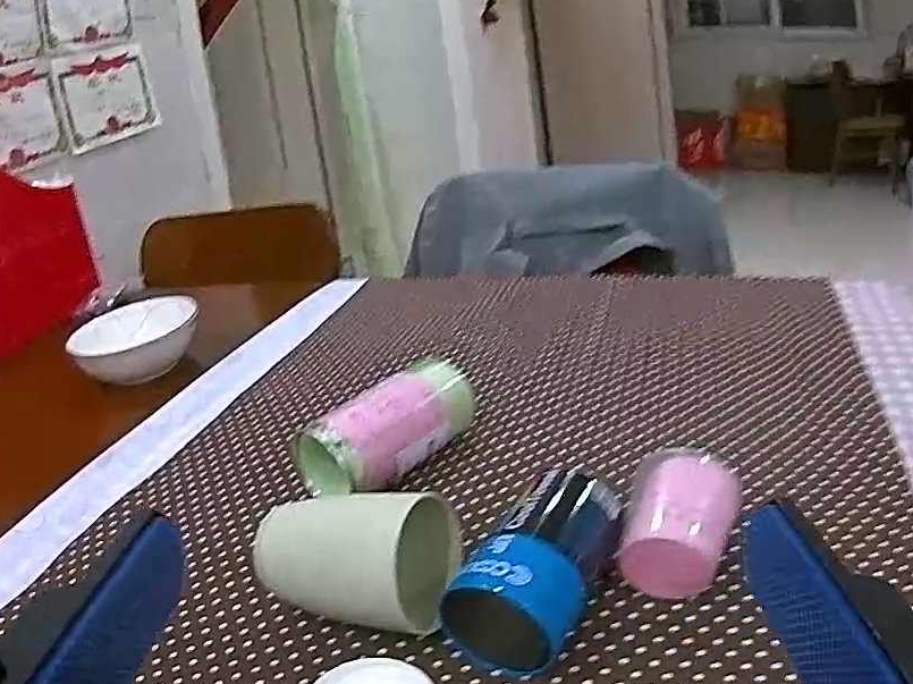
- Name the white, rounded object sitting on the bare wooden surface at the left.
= It is a bowl.
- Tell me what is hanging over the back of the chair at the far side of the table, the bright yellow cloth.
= The cloth over that chair is greyish blue, not bright yellow.
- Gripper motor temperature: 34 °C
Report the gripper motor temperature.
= The gripper motor temperature is 34 °C.
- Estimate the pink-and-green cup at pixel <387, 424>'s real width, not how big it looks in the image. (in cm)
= 6.6
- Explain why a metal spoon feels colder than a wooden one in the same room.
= Metal conducts heat away from your hand faster than wood does.
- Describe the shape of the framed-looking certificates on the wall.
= Flat and rectangular.
